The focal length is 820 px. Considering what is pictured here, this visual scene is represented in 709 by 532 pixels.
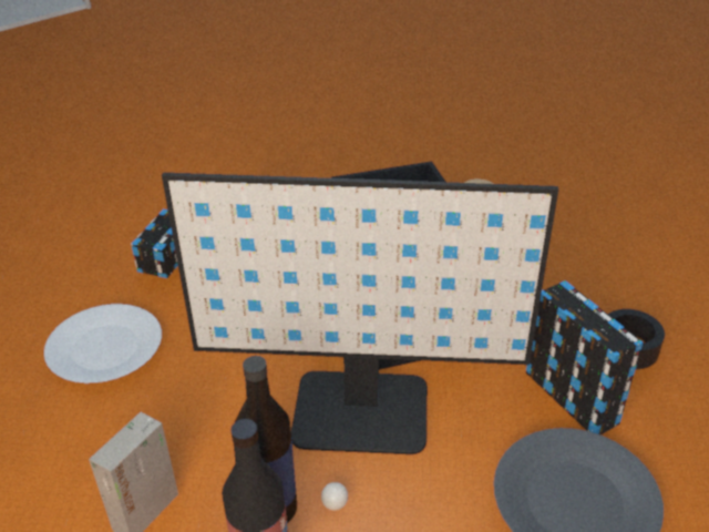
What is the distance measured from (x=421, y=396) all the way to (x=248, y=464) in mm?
473

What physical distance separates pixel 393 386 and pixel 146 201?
79.5cm

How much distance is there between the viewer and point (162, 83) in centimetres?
234.5

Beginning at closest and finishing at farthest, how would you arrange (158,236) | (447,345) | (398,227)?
1. (398,227)
2. (447,345)
3. (158,236)

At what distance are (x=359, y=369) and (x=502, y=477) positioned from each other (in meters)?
0.277

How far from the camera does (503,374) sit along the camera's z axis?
1.442m

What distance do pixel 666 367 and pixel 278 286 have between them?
72.2cm

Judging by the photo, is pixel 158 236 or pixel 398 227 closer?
pixel 398 227

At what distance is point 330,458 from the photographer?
1.304m

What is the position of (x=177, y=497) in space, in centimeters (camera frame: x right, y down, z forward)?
(-26.6, 34.8, 125.2)

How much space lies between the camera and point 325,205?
3.665ft

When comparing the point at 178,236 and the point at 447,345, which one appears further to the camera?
the point at 447,345

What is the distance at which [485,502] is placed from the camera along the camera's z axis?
123.4 cm

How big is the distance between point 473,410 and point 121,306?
0.688 m

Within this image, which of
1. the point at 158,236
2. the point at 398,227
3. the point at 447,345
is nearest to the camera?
the point at 398,227

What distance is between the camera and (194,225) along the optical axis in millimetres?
1155

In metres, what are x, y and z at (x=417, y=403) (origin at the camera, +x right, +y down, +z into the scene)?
(0.105, 0.231, 1.377)

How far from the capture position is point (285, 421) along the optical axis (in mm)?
1108

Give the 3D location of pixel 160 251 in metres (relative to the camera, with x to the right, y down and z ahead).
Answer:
(-0.378, -0.029, 1.619)

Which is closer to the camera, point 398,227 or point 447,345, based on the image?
point 398,227

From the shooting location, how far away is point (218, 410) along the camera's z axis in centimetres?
138.6

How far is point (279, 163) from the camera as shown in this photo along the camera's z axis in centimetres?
200.3

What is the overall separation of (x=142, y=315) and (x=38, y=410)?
255 mm
